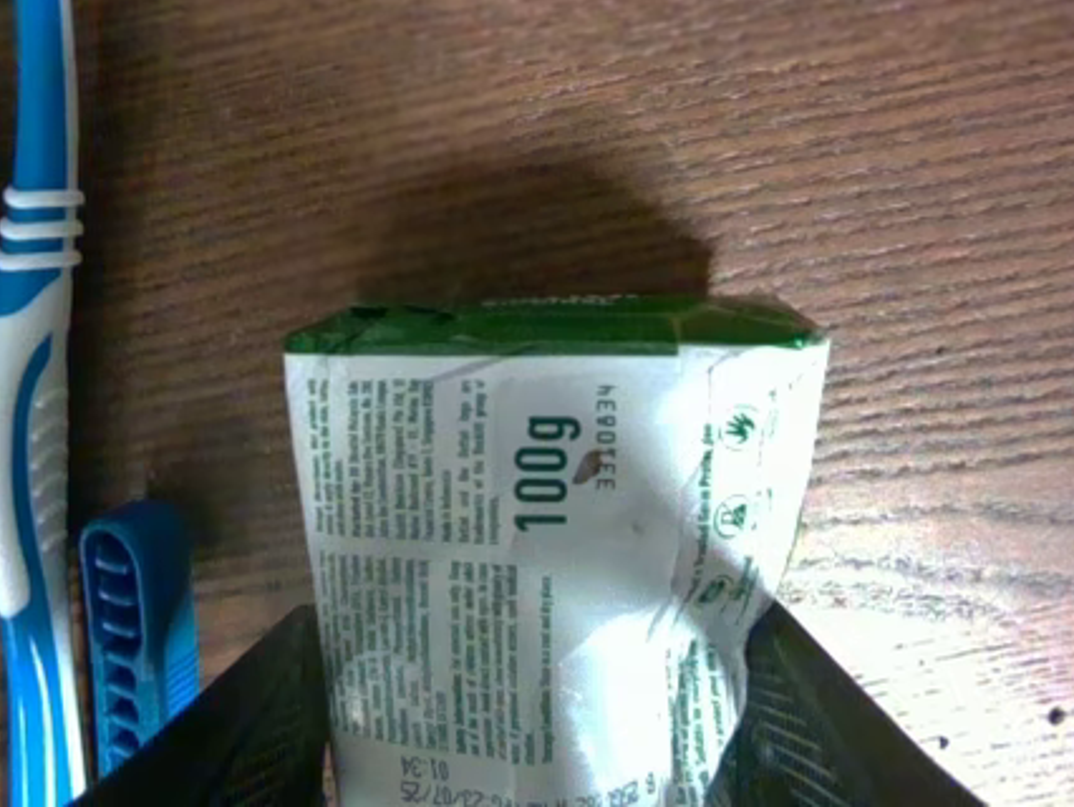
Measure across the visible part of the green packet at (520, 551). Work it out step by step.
Physical span ~ 4.7 cm
Edges: (308, 551), (792, 551)
Span in pixels = 792 - 308 = 484 px
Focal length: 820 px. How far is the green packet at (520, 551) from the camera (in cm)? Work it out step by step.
Depth = focal length * physical span / span in pixels = 820 * 4.7 / 484 = 8.0 cm
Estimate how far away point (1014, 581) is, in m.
0.12
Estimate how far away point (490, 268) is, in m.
0.10
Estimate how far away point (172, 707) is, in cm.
10.5
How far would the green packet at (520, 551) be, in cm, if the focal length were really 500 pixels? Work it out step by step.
Depth = focal length * physical span / span in pixels = 500 * 4.7 / 484 = 4.9 cm
